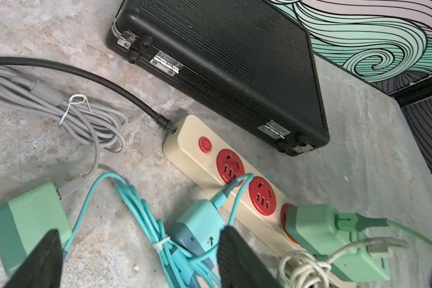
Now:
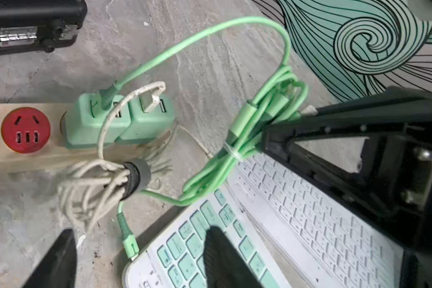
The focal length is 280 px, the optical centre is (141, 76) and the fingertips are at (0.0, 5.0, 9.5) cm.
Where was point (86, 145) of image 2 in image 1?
[308, 245]
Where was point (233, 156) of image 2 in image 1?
out of view
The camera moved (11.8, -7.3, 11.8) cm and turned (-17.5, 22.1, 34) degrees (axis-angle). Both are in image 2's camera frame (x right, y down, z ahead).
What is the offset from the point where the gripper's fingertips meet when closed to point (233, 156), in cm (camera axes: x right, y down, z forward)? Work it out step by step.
Match in image 1: out of view, so can't triangulate
Estimated depth ≈ 17.6 cm
Right of the camera ≈ 5.8 cm
Down from the camera ≈ 4.7 cm
Offset = (right, down, depth) − fingertips = (5.8, 4.7, 17.6) − (0.0, 5.0, 9.5) = (5.8, -0.3, 8.1) cm
Is that point where the fingertips would close? no
